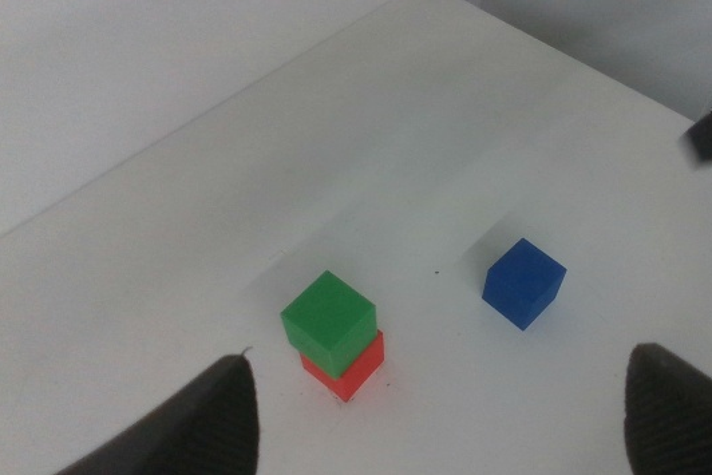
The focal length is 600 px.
Relative to the gripper, the green cube at (329, 317) is on the left.
Ignoring sideways offset, the green cube at (329, 317) is ahead of the fingertips along the approach axis by 11.4 in.
